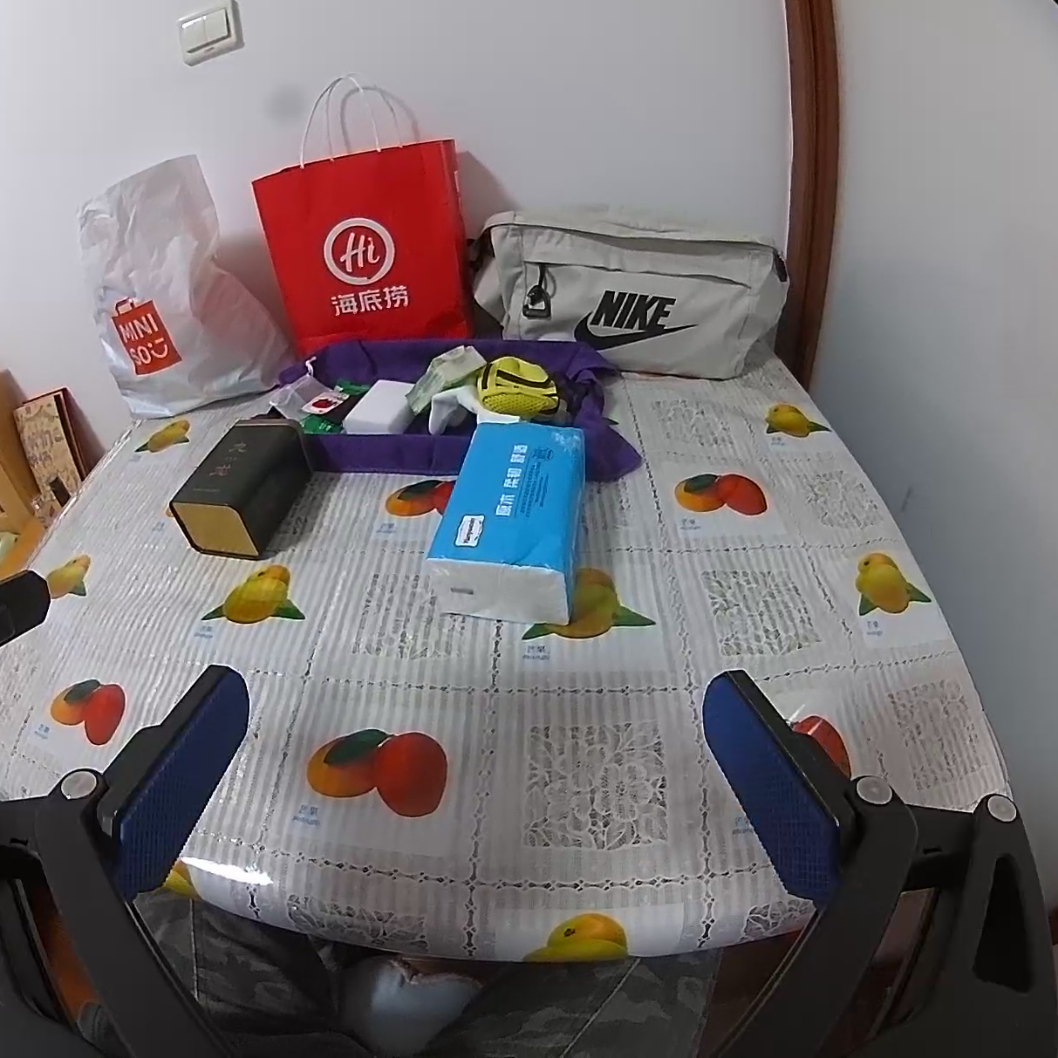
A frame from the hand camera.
[request] What distance is the white Miniso bag at pixel column 187, row 339 from the camera at? Round it. Tell me briefly.
[reply] Roughly 21 in.
[request] depth of the red paper bag at pixel column 366, row 233
Round it. Tell me briefly.
[reply] The red paper bag at pixel column 366, row 233 sits about 22 in away.
[request] open gripper how much for the blue tissue pack at pixel column 501, row 556? Round it. Tell me briefly.
[reply] The blue tissue pack at pixel column 501, row 556: about 3 in.
[request] Say the depth of the purple cloth tray at pixel column 366, row 363. Round it. Tell me briefly.
[reply] I'd estimate 25 in.
